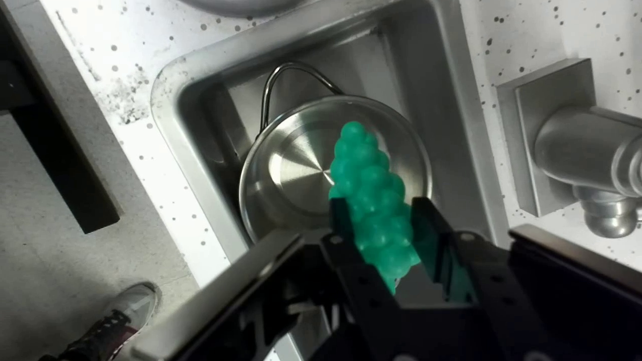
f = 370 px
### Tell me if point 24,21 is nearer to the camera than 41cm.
No

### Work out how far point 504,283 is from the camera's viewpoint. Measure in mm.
Relative to the camera, point 504,283 sits at a depth of 96mm.

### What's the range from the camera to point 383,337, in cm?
The estimated depth of point 383,337 from the camera is 7.5cm.

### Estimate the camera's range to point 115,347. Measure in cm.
Point 115,347 sits 71.6cm from the camera.

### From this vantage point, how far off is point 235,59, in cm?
In this image, the depth of point 235,59 is roughly 20.6cm.

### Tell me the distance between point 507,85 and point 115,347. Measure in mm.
The segment joining point 507,85 and point 115,347 has a length of 802mm.

